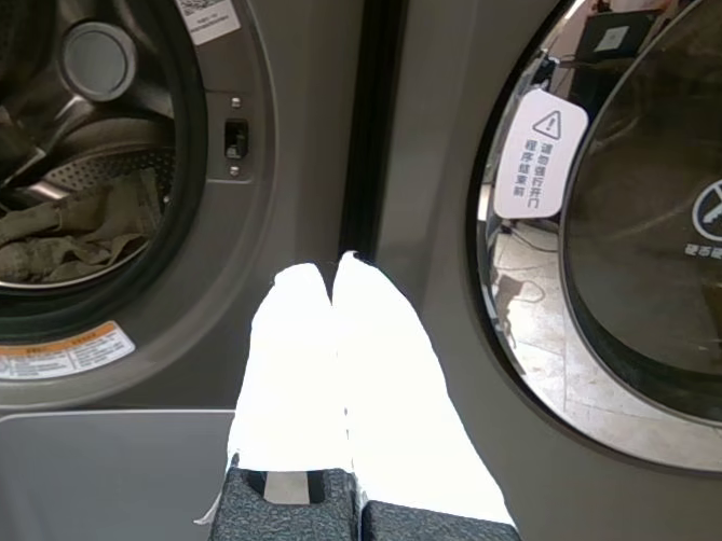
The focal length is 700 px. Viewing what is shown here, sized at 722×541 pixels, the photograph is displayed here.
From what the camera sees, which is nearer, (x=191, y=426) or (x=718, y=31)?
(x=718, y=31)

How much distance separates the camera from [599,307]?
634 millimetres

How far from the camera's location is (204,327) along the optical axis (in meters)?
0.660

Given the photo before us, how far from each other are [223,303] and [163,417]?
14.1 centimetres

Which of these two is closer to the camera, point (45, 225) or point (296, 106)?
point (296, 106)

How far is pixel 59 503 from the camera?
0.708m

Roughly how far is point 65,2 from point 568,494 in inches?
36.85

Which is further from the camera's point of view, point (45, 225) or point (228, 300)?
point (45, 225)

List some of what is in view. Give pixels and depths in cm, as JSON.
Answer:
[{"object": "drum", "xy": [53, 236], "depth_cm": 82.3}]

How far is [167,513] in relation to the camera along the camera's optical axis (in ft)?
2.443

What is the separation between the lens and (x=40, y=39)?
1027 mm

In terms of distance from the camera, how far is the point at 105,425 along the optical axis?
26.61 inches

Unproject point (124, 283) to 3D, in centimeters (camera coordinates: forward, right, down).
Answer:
(65.6, -23.0, 1.2)

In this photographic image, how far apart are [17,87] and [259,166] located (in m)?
0.670

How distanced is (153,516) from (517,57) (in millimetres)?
587

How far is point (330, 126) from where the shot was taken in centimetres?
59.1

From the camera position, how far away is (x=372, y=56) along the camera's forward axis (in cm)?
58.3

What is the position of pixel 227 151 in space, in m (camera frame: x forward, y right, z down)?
(0.619, -0.121, -0.106)
